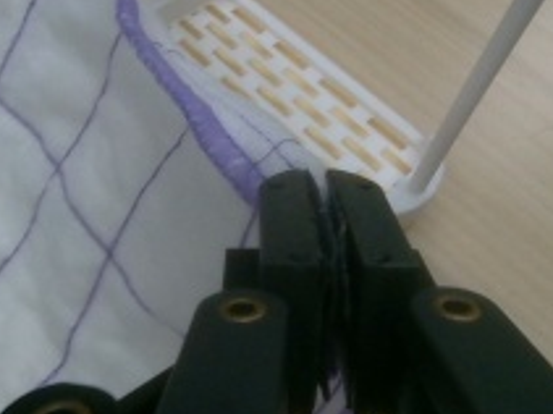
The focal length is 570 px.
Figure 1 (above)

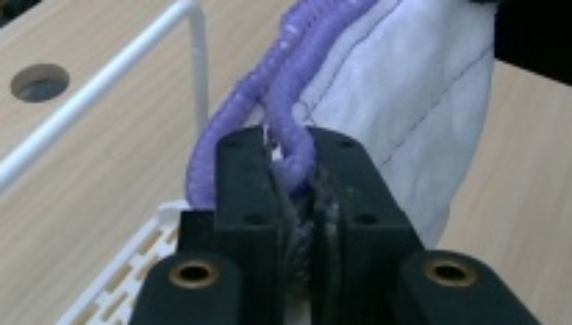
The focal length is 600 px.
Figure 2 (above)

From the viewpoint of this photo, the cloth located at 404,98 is 15 cm away.
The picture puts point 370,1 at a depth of 13 cm.
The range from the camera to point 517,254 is 42 cm.
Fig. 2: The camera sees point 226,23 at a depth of 56 cm.
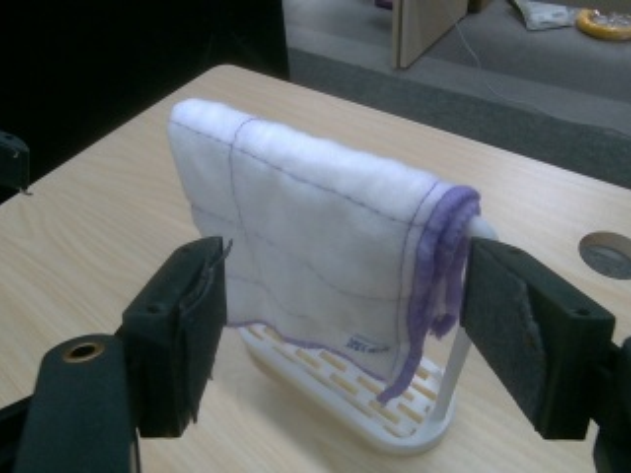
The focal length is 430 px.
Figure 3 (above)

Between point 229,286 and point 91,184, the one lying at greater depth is point 91,184.
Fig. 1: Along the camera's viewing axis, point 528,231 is 26 cm out.
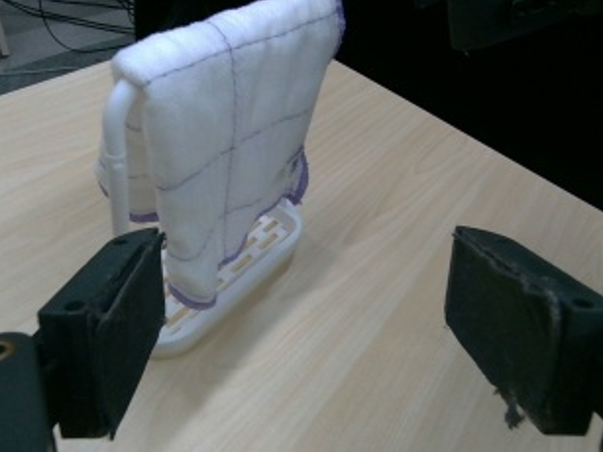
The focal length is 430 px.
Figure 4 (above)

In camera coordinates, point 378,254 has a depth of 38 cm.
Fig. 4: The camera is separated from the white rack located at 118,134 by 14 cm.
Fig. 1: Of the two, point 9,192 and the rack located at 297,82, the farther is the rack located at 297,82.
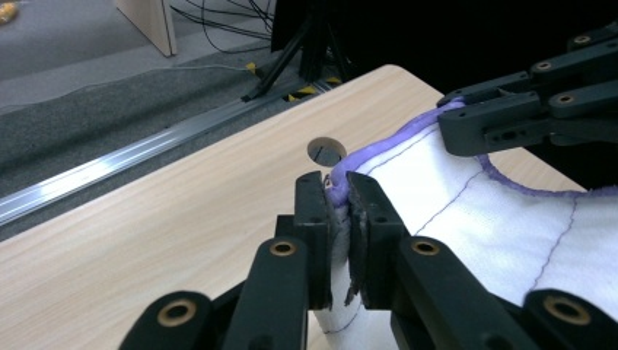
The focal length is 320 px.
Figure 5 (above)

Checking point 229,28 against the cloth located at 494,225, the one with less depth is the cloth located at 494,225.
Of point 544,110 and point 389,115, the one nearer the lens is point 544,110.
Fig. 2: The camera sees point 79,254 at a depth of 39 cm.
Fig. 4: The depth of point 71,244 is 31 cm.
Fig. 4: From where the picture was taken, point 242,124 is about 19 cm away.
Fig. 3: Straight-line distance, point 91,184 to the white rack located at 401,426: 41 cm.
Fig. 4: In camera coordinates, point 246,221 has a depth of 24 cm.
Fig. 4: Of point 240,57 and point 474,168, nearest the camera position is point 240,57.
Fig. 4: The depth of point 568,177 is 98 cm.
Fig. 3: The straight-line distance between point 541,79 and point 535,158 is 45 cm.
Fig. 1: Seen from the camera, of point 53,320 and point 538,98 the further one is point 538,98.
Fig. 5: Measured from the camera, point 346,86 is 47 cm away.
